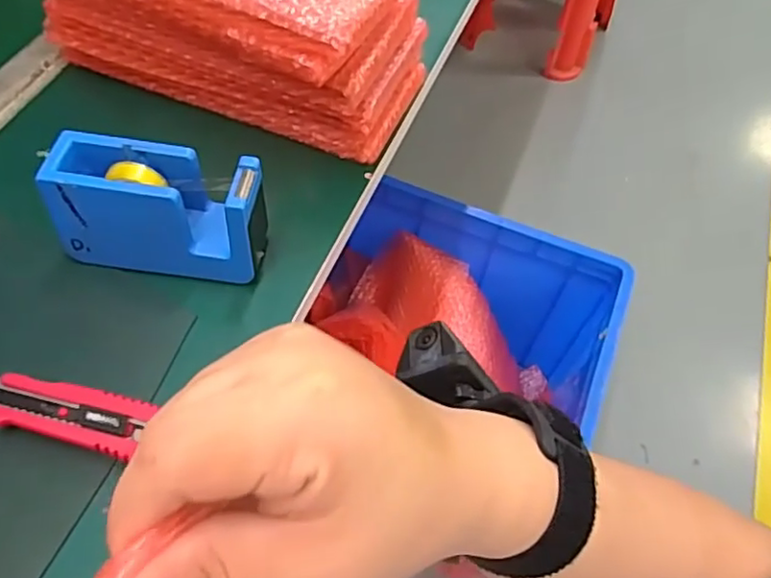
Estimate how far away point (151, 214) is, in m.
0.385
